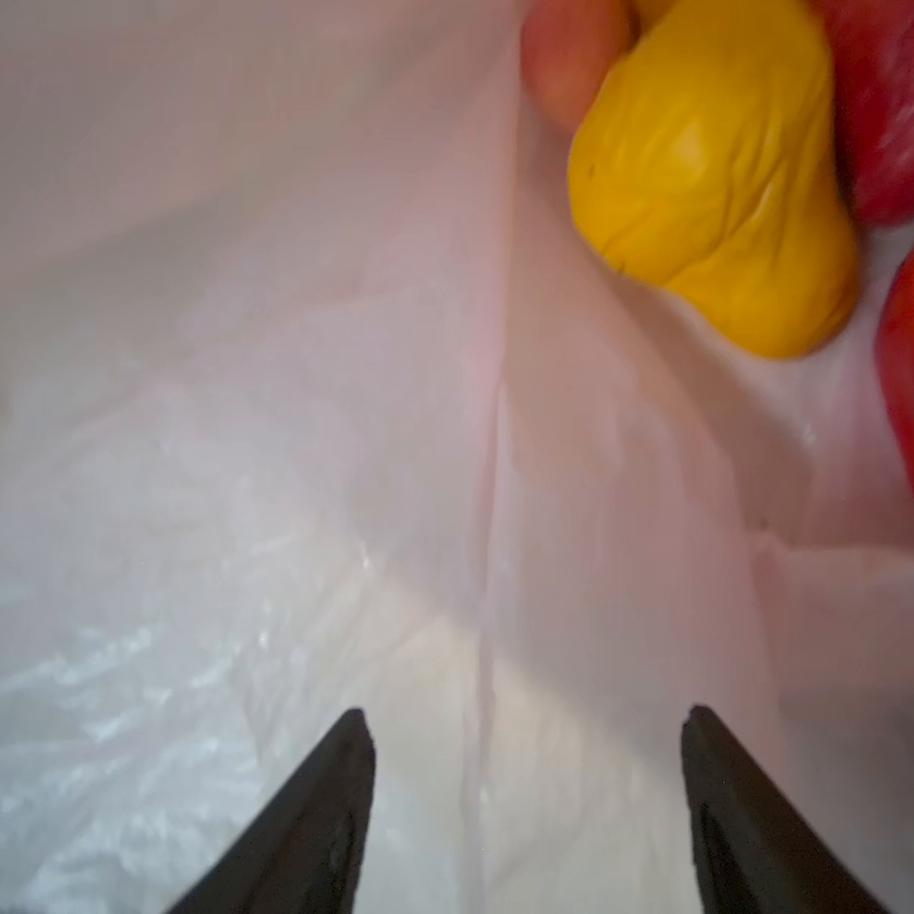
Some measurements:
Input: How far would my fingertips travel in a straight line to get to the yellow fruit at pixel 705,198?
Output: 11.8 cm
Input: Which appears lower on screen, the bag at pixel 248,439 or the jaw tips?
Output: the jaw tips
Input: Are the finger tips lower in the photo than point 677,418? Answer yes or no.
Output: yes
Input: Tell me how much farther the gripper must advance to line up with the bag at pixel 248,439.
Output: 12.4 cm
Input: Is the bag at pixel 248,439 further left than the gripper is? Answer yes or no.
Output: yes
